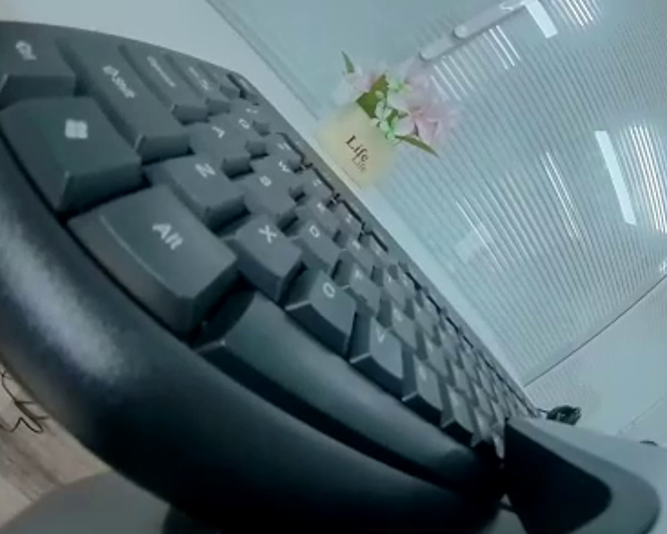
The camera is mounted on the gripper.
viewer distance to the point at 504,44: 46 cm.
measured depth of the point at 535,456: 6 cm.
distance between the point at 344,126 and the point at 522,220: 55 cm.
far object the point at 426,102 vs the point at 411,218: The point at 411,218.
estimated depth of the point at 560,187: 56 cm.
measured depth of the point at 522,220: 61 cm.
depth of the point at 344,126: 35 cm.
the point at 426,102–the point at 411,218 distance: 37 cm.
